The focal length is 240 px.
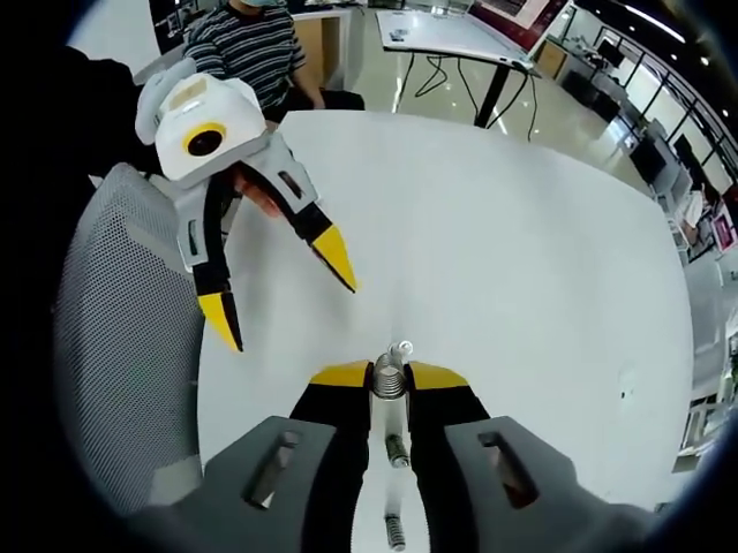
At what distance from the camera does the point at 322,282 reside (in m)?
0.244

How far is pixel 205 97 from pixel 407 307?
0.238m

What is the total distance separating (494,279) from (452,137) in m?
0.253

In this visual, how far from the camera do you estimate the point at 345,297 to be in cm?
23.9

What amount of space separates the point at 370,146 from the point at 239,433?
0.403 m

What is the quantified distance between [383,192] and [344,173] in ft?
0.206

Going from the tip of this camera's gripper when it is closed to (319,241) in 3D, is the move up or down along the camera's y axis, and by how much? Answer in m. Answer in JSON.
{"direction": "up", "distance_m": 0.078}

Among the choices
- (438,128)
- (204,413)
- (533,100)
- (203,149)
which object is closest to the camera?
(203,149)

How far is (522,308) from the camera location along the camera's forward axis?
0.812 ft

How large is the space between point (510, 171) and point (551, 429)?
0.380 metres

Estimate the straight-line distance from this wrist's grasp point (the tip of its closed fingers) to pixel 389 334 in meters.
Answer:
0.101

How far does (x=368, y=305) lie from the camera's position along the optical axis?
237 mm

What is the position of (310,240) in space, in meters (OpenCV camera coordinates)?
(-0.046, -0.017, 0.158)

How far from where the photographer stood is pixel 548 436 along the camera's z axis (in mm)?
178

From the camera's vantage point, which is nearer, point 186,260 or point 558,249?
point 186,260

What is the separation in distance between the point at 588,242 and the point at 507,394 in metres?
0.293

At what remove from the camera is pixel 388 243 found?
10.58 inches

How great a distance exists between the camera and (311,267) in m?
0.250

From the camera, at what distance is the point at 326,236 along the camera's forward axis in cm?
16.1

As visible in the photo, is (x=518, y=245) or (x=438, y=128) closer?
(x=518, y=245)

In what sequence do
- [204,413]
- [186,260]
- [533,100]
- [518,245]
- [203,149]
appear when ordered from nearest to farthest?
[203,149]
[186,260]
[204,413]
[518,245]
[533,100]

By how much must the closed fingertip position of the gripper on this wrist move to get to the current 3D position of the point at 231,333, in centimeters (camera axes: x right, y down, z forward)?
(-10.8, -1.4, 1.9)

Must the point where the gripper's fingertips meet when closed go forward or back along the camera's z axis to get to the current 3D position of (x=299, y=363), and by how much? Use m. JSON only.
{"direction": "forward", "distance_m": 0.082}

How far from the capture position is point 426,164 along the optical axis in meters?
0.329

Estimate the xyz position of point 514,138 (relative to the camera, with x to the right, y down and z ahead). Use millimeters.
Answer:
(264, -248, 377)

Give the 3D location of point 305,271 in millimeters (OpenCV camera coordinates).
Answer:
(-78, 6, 248)
